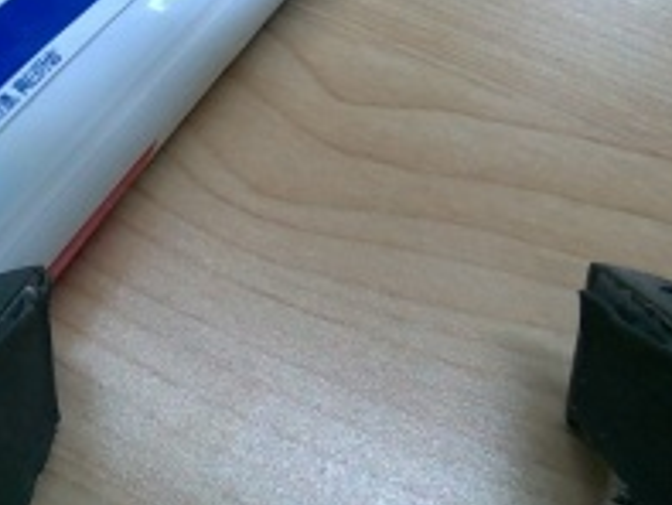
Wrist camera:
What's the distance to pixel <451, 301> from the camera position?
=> Approximately 11.7 cm.
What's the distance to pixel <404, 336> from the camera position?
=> Approximately 11.4 cm.
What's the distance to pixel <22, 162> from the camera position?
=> Approximately 9.4 cm.
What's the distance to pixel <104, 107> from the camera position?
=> Approximately 10.4 cm.
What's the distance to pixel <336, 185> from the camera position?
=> Approximately 12.6 cm.
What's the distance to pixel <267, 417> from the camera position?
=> Approximately 10.5 cm.
